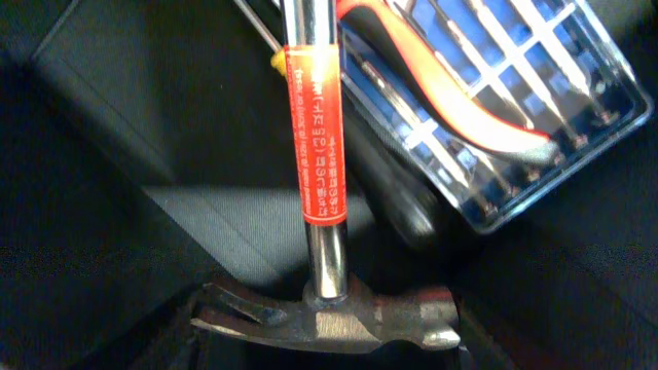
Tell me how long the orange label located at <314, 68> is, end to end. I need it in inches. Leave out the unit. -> 1.4
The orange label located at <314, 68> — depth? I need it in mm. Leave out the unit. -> 58
